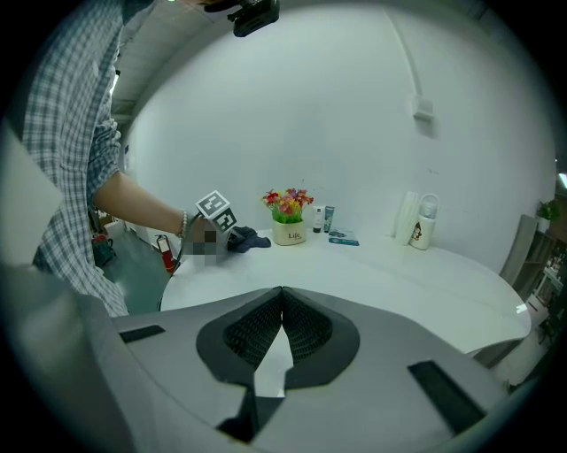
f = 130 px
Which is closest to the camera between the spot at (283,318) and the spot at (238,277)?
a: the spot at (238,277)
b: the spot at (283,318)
b
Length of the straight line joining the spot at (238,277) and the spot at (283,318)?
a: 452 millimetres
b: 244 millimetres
b
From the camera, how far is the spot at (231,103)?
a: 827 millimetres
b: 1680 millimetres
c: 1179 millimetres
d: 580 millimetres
d
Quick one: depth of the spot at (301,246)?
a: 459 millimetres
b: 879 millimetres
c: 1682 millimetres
a
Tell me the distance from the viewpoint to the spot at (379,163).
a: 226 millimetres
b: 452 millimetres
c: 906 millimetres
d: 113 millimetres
b
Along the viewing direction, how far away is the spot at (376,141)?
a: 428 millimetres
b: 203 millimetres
a
